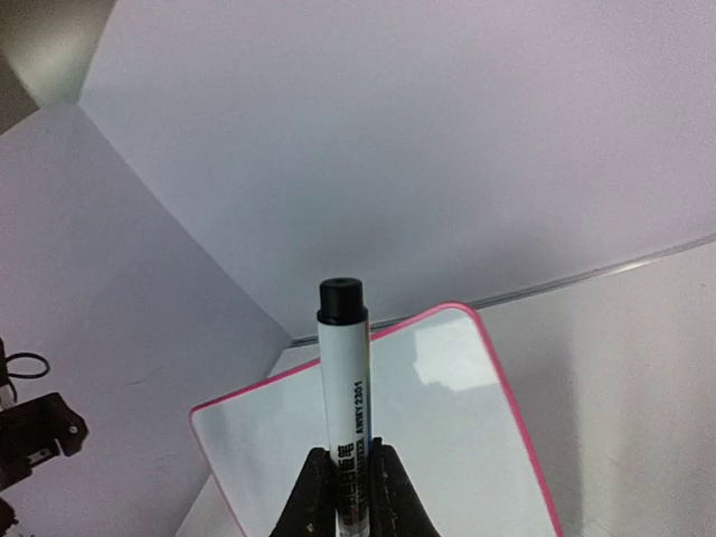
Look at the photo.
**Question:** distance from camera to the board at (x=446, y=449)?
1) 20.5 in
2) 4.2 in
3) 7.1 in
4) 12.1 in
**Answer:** 4

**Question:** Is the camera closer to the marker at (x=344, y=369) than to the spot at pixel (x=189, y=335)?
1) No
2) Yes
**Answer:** 2

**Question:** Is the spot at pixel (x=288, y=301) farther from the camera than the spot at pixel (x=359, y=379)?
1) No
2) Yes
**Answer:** 2

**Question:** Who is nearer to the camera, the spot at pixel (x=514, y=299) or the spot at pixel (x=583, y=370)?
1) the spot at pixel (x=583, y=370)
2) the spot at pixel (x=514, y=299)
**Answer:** 1

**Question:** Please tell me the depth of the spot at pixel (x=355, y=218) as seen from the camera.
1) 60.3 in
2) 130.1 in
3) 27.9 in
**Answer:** 3

